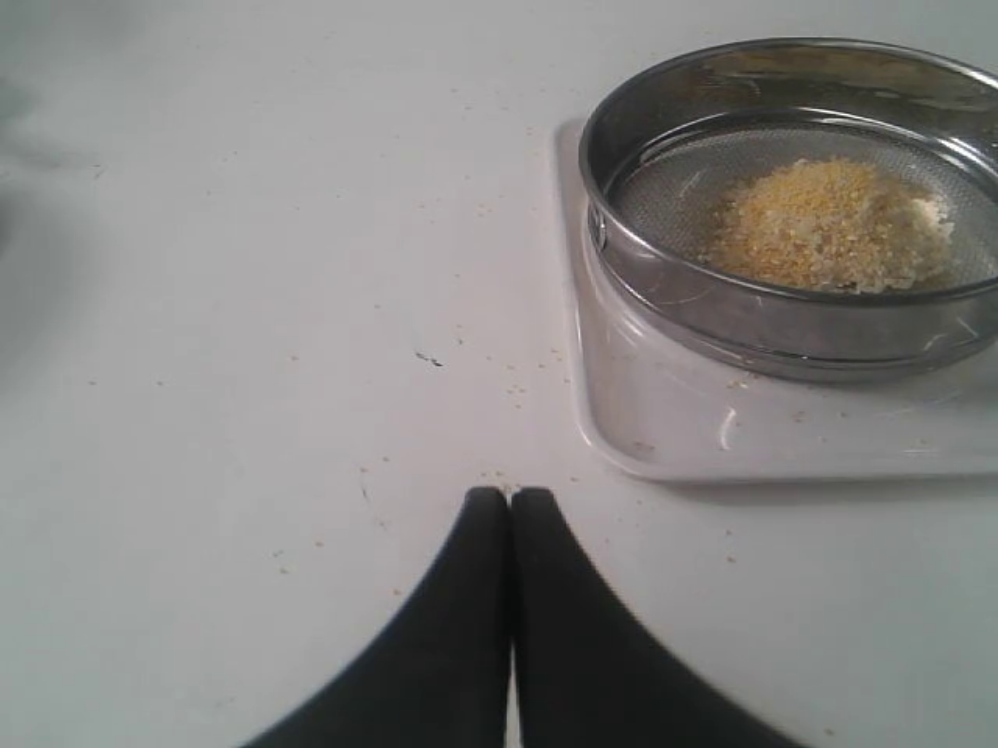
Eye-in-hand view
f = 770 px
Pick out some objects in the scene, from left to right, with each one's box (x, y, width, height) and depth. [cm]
1. white plastic tray: [555, 122, 443, 360]; 30.1 cm
2. metal sieve: [580, 39, 418, 343]; 41.8 cm
3. brown granule pile: [702, 159, 251, 134]; 33.6 cm

